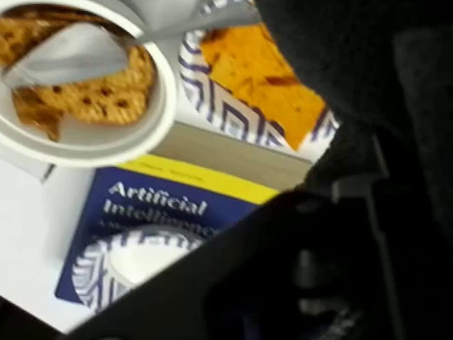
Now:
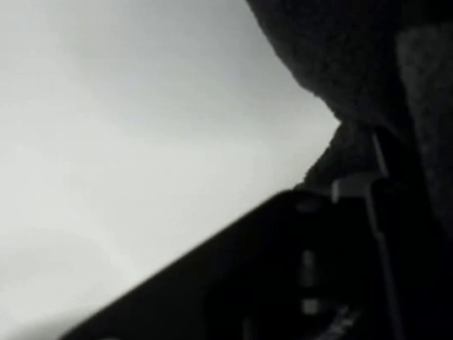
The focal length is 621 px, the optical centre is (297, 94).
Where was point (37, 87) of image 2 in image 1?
out of view
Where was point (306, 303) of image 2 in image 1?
on the gripper
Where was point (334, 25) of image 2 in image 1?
moved
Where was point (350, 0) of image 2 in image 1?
moved
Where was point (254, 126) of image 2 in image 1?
out of view
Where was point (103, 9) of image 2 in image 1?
out of view
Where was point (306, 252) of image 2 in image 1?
on the gripper
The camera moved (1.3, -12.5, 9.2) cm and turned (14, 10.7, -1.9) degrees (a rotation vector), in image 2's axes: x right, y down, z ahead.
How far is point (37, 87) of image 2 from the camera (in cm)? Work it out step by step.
Same point in image 1: out of view, so can't triangulate
Depth ≈ 27.7 cm
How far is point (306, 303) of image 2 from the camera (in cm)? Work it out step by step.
Same point in image 1: it moves with the camera, so can't triangulate
Depth ≈ 12.2 cm
